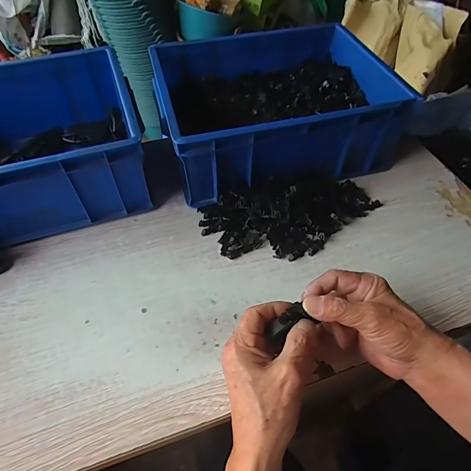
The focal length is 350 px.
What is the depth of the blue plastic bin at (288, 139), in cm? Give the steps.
Edge pixels: (170, 141), (415, 92)
Physical size ≈ 39.5 cm
Apparent size = √((415 - 170)² + (141 - 92)²) = 250 px
Depth = focal length × physical size / apparent size = 350 × 39.5 / 250 = 55.3 cm
